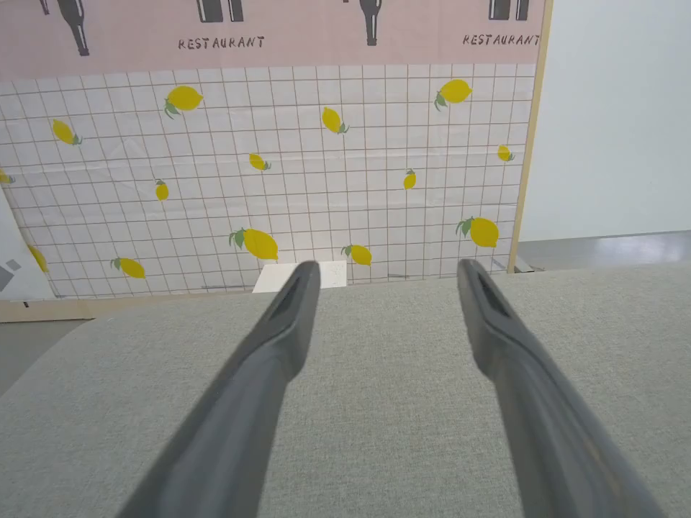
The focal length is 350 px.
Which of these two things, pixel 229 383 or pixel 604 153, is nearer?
pixel 229 383

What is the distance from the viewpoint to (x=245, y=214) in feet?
2.936

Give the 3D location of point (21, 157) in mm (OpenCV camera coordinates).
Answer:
(-746, -234, 829)

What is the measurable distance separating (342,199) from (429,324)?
0.582m

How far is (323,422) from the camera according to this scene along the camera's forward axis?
0.253 m

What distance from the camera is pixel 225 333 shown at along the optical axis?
36.6cm

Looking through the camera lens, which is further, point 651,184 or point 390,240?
point 651,184

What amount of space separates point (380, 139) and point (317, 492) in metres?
0.734

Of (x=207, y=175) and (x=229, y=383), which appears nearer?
(x=229, y=383)

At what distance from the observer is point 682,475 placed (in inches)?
7.40

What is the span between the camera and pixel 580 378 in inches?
10.22

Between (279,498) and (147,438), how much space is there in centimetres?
11.4

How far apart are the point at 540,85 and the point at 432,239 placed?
1.458 feet

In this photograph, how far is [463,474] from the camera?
0.208 m

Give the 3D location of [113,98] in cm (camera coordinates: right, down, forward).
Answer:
(-49.8, -34.5, 76.7)

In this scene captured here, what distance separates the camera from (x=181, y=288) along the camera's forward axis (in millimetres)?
1002

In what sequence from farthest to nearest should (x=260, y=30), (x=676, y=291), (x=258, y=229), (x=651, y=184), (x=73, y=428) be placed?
1. (x=651, y=184)
2. (x=258, y=229)
3. (x=260, y=30)
4. (x=676, y=291)
5. (x=73, y=428)

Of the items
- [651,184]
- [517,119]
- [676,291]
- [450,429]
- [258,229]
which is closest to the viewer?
[450,429]

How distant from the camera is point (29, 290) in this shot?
3.316ft

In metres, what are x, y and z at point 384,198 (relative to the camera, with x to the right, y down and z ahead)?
(0.099, -0.155, 0.872)

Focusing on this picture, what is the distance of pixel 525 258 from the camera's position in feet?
3.770

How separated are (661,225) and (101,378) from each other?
1.518 metres

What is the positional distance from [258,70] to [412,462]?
2.543 ft
